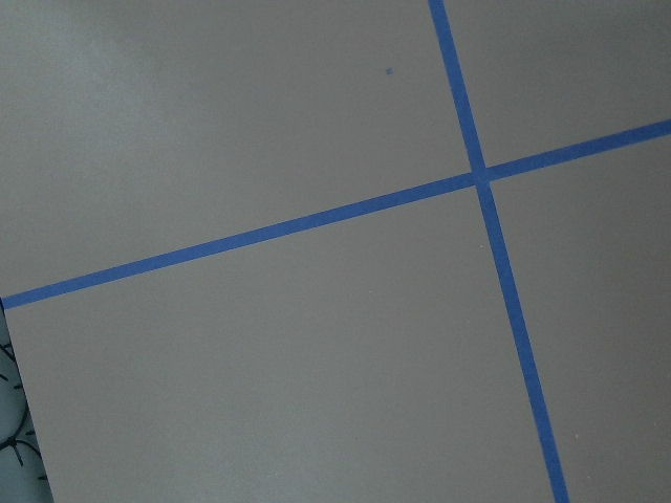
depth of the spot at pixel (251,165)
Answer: Approximately 37.3 centimetres.
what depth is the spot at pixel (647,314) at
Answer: Approximately 34.0 centimetres.
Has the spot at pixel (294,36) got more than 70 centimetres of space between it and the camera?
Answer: No.
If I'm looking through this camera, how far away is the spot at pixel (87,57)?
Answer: Approximately 38.7 centimetres.
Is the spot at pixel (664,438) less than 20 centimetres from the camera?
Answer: No.
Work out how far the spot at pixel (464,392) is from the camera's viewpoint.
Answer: Approximately 36.0 centimetres.
